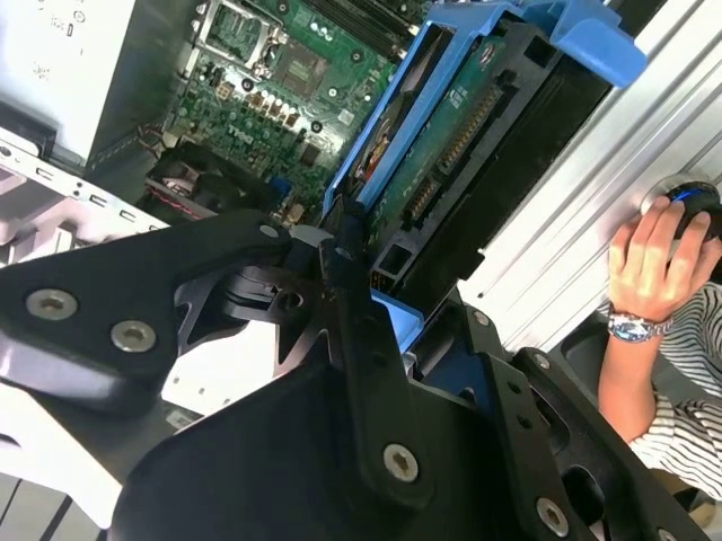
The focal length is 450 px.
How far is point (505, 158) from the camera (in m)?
0.118
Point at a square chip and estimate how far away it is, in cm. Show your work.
Pixel: (301, 68)
Endpoints: (281, 57), (320, 82)
Apparent size = √((320 − 281)² + (82 − 57)²) = 46 px
Physical size ≈ 4.1 cm
Distance from the camera = focal length × physical size / apparent size = 450 × 4.1 / 46 = 40.1 cm
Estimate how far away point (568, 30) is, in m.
0.100
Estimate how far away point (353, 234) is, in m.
0.139
